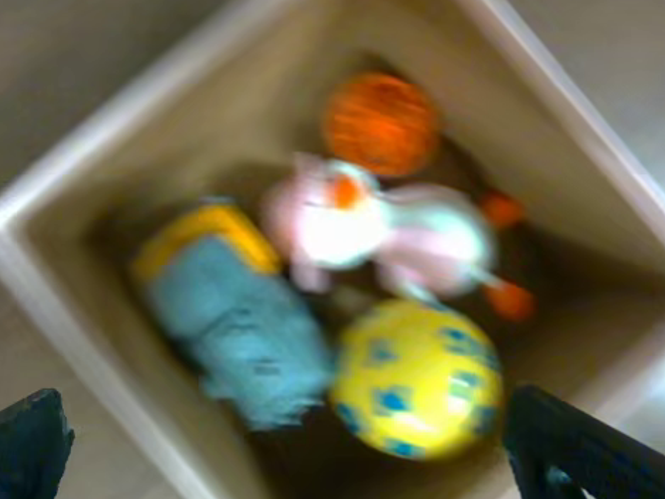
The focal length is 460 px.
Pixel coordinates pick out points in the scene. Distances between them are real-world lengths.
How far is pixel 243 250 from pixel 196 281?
2.4 centimetres

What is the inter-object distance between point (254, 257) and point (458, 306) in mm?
120

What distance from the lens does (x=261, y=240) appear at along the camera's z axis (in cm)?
21.4

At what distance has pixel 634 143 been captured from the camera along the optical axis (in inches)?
10.85

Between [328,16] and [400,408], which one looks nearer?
[400,408]

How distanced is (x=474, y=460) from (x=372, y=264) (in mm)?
108

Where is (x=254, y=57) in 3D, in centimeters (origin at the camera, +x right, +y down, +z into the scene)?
(-3.4, -8.2, 19.4)

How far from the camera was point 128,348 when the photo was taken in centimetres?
17.2

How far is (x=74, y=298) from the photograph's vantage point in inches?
6.30

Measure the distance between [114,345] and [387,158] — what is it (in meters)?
0.149

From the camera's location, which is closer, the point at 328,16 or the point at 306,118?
the point at 328,16

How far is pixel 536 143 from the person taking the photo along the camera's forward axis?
7.49 inches

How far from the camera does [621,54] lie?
276 millimetres

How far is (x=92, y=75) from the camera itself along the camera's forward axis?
24.7 cm

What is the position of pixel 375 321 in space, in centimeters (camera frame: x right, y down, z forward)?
(1.8, 3.1, 19.9)

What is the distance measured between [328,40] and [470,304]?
6.34 inches

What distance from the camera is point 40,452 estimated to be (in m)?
0.081

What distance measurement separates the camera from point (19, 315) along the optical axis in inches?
9.46

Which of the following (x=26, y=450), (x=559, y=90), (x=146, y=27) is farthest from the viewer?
(x=146, y=27)

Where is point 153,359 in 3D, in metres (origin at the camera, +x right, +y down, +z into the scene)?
(-0.075, 0.046, 0.186)

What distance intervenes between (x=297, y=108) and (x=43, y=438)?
212 millimetres

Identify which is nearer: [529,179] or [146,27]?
[529,179]

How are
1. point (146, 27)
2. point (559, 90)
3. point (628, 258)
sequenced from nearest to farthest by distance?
point (559, 90) → point (628, 258) → point (146, 27)
